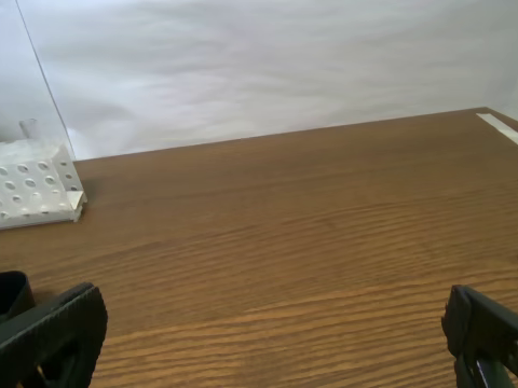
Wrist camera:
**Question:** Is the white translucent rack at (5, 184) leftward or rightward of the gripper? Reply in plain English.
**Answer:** Looks like left.

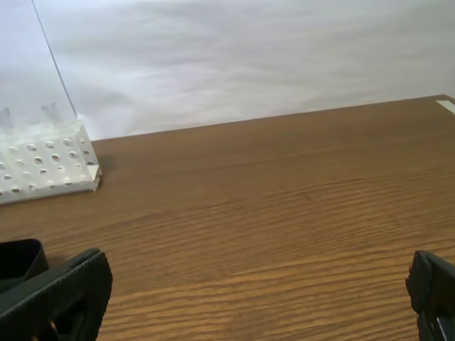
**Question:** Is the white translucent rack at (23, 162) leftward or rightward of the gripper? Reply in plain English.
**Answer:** Looks like left.

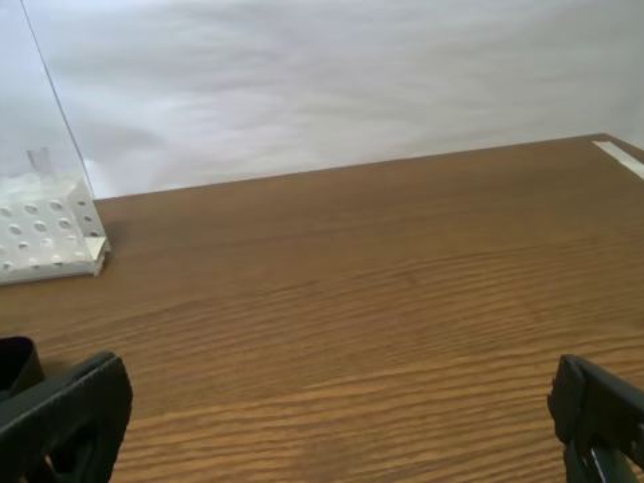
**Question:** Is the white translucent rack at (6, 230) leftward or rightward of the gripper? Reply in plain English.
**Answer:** Looks like left.

